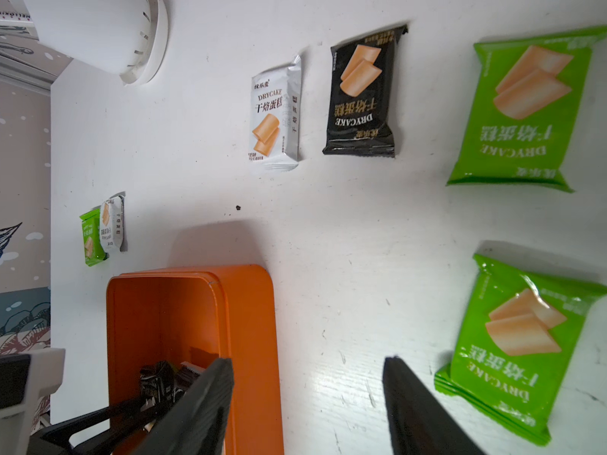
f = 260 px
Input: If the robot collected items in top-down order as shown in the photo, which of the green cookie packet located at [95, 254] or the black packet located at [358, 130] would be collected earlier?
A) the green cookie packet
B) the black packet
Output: B
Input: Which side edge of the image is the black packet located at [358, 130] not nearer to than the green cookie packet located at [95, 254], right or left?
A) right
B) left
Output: B
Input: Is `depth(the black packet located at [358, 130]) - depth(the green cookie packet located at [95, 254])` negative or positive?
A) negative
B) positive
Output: A
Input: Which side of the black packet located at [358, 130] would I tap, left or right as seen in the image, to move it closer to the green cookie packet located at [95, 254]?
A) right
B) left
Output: A
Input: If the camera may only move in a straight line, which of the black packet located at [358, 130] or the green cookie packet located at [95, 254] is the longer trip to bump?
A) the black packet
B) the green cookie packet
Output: B
